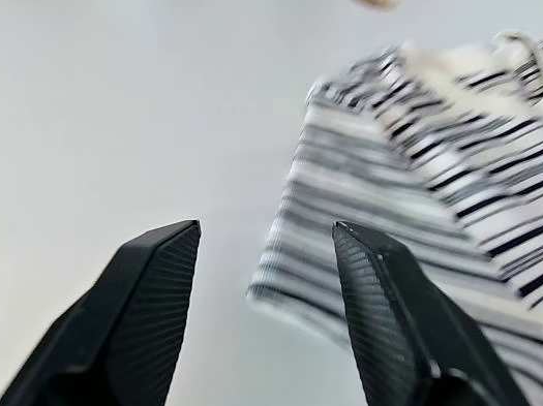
- What's the range from the camera to the spot at [416, 205]? Answer in a sentence.
- Judging by eye, the spot at [416, 205] is 150 millimetres from the camera.
- Tell me how far into the scene the spot at [504, 224] sits, measured from the camera. Answer in a sentence.
- Looking through the camera, the spot at [504, 224] is about 144 millimetres away.
- If you measured straight from the spot at [401, 83] to the spot at [386, 201] with a ruler, what would you get? Answer in a sentence.
- The direct distance between the spot at [401, 83] and the spot at [386, 201] works out to 102 millimetres.
- Would you say the spot at [386, 201] or the spot at [401, 83] is farther from the camera? Answer in a sentence.
- Given the spot at [386, 201] and the spot at [401, 83], the farther one from the lens is the spot at [401, 83].
- Say which is nearer to the lens: the spot at [531, 93] or the spot at [310, 272]. Answer in a sentence.
- The nearer to the camera, of the spot at [531, 93] and the spot at [310, 272], is the spot at [310, 272].
